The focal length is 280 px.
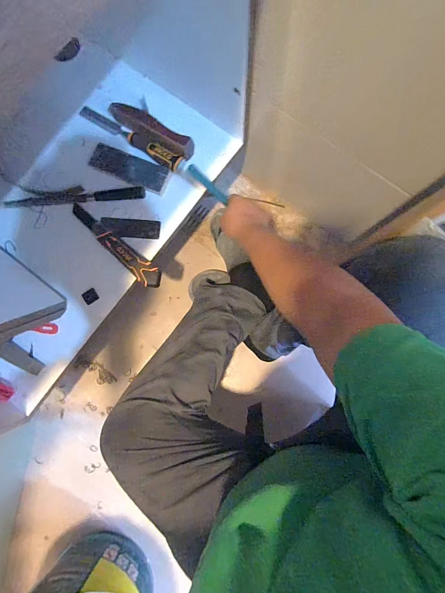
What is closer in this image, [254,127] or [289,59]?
[289,59]

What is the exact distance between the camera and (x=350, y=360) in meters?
0.242

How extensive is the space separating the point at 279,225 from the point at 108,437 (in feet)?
2.089

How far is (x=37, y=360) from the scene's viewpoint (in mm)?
611

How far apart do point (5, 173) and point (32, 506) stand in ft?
2.772

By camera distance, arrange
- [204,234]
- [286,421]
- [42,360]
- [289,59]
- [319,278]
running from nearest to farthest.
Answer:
[319,278] < [289,59] < [42,360] < [286,421] < [204,234]

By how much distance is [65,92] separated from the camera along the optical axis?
697mm

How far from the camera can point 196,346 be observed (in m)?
0.595

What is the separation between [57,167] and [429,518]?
82.3 cm

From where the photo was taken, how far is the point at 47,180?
0.660 metres

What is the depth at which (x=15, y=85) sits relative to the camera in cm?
62.4

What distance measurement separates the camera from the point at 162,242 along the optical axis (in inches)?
24.97

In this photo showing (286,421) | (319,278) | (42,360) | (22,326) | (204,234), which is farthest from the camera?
(204,234)

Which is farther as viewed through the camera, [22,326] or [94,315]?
[94,315]

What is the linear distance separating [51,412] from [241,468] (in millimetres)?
596

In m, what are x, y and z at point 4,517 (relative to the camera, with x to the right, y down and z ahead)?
(-0.622, 0.633, 0.810)

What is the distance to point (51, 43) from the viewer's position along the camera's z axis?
63.6 cm

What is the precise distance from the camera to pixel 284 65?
427mm

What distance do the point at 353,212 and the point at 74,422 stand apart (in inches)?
35.93

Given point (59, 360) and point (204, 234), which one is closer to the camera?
point (59, 360)

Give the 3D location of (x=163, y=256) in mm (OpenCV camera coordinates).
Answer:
(-162, -112, 785)

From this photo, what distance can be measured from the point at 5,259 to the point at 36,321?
167 millimetres

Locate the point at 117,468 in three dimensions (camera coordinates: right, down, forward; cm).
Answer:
(-18.5, 30.3, 49.9)
